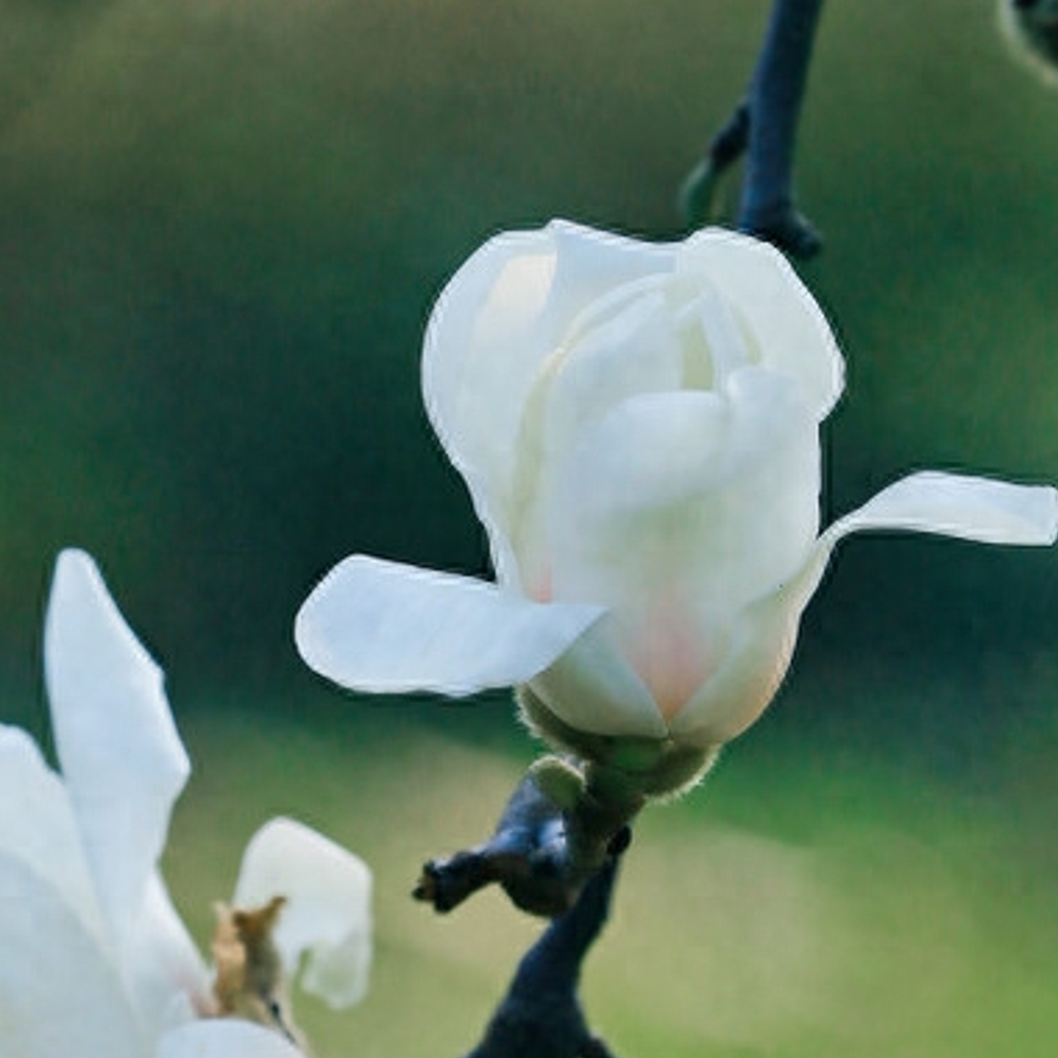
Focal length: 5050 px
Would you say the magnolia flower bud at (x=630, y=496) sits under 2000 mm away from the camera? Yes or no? yes
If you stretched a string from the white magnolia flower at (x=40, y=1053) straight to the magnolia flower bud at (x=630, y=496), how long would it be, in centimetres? about 13.3 cm
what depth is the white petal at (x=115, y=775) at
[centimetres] about 70.7 cm
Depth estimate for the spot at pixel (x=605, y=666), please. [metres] about 0.634 m
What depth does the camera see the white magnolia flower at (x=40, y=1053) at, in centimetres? about 69.8 cm
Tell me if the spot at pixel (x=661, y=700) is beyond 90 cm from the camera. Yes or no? no
